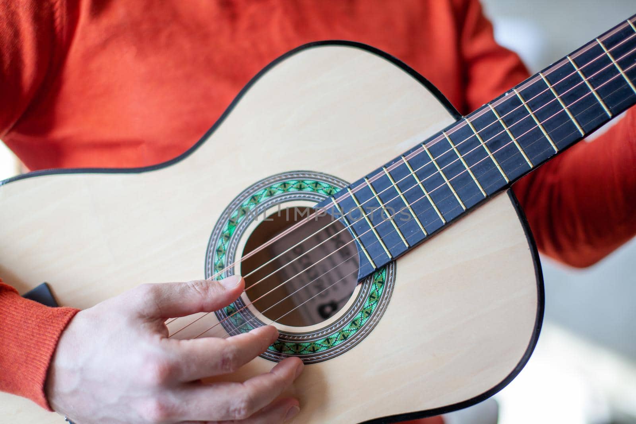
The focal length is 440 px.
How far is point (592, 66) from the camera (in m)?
0.295
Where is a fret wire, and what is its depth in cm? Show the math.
Location: (386, 212)
Endpoints: (364, 177), (408, 246)
Size in pixels = sqrt((408 - 364)^2 + (246 - 177)^2) = 82 px
True size: about 5.8 cm
Depth = focal length * true size / size in pixels = 440 * 5.8 / 82 = 31.1 cm
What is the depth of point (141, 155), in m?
0.384
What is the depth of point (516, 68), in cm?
43.7
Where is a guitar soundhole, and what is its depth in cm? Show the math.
Location: (301, 268)
Endpoints: (278, 322), (322, 216)
Size in pixels = sqrt((322 - 278)^2 + (322 - 216)^2) = 115 px
True size: about 8.2 cm
Depth = focal length * true size / size in pixels = 440 * 8.2 / 115 = 31.4 cm
